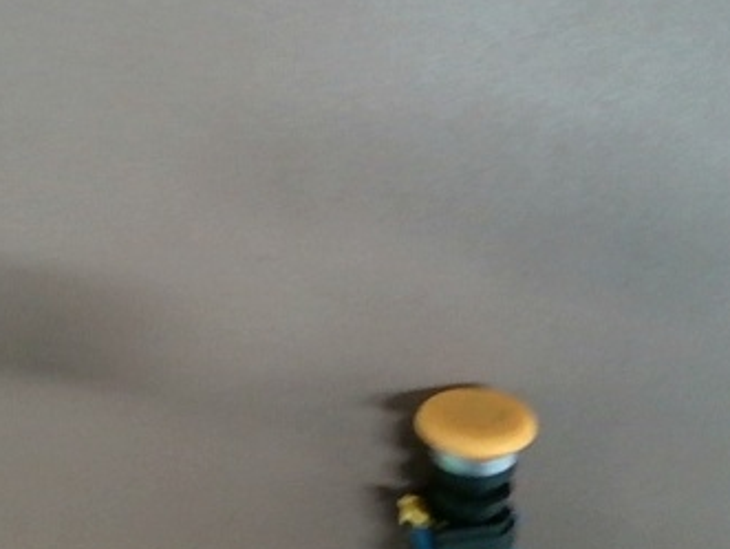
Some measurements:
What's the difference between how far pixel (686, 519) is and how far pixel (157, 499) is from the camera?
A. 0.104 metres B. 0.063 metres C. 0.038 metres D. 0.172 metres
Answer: B.
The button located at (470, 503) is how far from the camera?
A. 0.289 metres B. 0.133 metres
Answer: A.
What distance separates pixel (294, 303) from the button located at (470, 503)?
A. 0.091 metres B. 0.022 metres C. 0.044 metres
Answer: A.
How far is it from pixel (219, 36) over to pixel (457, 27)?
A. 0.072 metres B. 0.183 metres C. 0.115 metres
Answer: A.
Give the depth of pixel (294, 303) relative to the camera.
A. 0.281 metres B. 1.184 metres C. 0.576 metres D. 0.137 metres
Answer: A.
